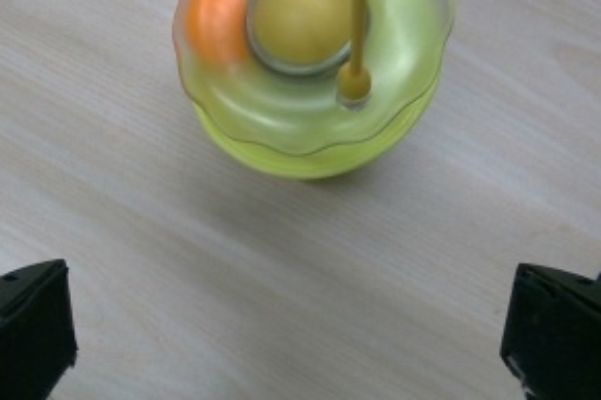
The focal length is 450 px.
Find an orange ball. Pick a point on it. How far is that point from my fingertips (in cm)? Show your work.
Where the fingertips would meet: pixel (281, 283), depth ~ 11.2 cm
Orange ball: pixel (218, 36), depth ~ 13.6 cm
Ahead = object depth - fingertip depth = 13.6 - 11.2 = 2.4 cm
Right of the fingertips ~ -1.7 cm
Down from the fingertips ~ -7.3 cm
Total distance = sqrt(ahead**2 + right**2 + down**2) = sqrt(2.4**2 + (-1.7)**2 + (-7.3)**2) = 7.9 cm
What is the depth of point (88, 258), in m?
0.19
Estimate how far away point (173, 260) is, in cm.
18.9
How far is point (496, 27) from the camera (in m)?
0.19
